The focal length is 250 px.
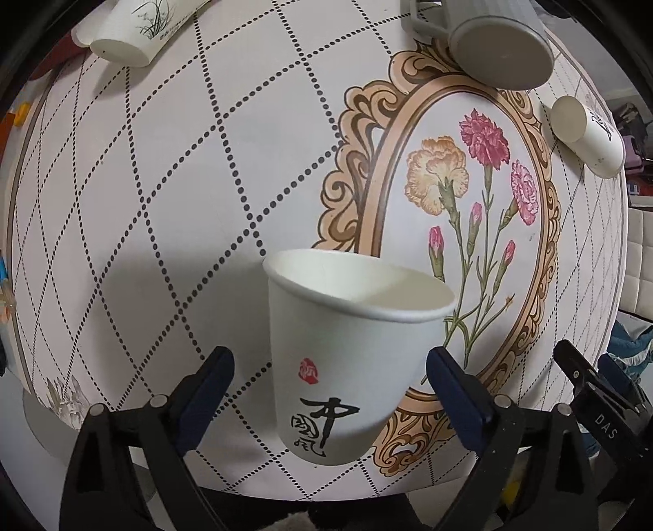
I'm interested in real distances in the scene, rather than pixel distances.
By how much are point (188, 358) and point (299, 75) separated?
17.8cm

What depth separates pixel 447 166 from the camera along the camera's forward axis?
13.2cm

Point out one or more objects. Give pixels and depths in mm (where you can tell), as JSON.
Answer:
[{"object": "table", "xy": [171, 196], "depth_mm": 112}, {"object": "grey mug", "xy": [502, 57]}, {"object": "cup", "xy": [346, 359]}, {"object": "oval floral medallion", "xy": [469, 196], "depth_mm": 137}]

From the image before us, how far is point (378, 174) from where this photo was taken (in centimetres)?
12.7

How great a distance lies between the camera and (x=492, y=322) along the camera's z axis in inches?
6.12

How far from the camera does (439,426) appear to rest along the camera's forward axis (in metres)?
0.165

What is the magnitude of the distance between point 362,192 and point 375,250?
3.2 centimetres

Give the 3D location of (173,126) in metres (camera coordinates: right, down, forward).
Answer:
(-0.088, -0.086, 0.105)

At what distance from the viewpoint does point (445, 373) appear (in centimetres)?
8.7

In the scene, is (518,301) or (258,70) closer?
(258,70)

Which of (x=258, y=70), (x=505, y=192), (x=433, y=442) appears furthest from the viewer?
(x=433, y=442)

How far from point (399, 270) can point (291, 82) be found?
124 mm

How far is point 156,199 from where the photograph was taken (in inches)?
4.36

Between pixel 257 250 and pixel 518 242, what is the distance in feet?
0.600

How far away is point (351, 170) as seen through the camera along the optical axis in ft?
0.408

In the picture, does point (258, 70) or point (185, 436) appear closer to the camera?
point (185, 436)

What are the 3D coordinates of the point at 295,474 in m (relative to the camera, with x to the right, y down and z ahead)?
(-0.025, 0.156, 0.153)

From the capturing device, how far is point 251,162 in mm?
116
